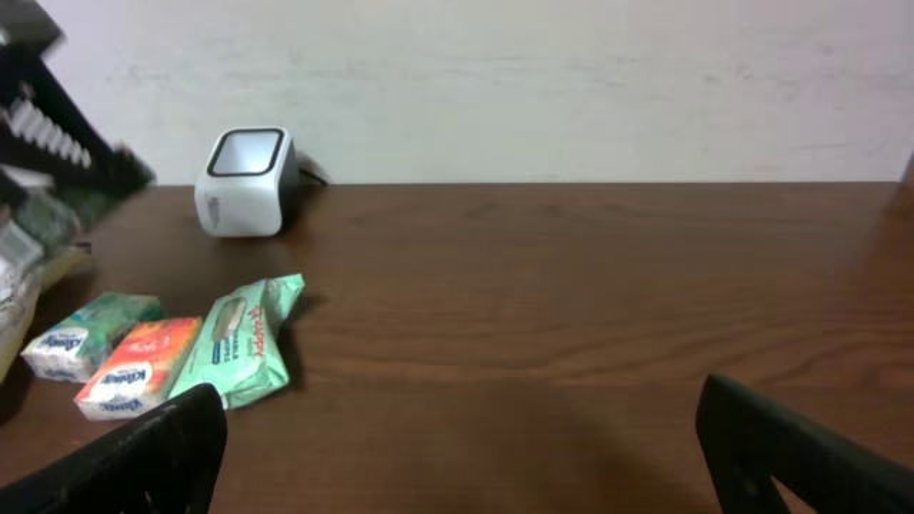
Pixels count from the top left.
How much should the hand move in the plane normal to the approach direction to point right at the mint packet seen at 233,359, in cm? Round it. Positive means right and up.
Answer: [-14, -11]
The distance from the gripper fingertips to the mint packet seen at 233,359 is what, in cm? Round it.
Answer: 24
